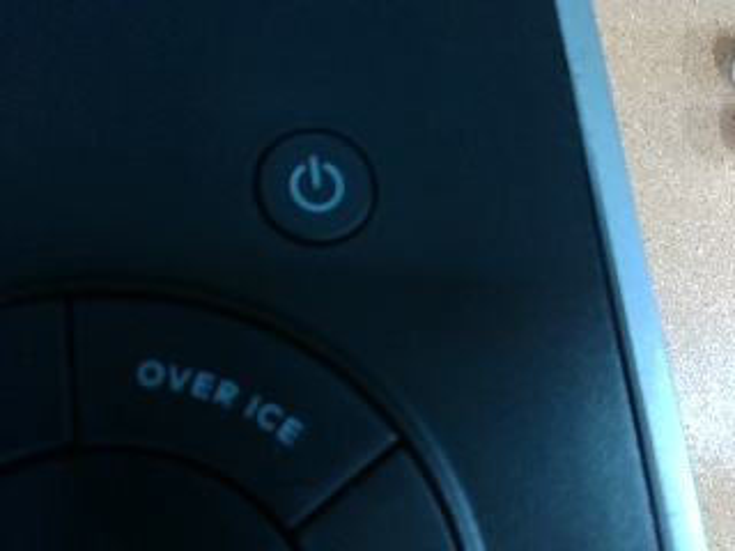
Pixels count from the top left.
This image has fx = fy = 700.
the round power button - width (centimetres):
1.2
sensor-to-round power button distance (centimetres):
7.1
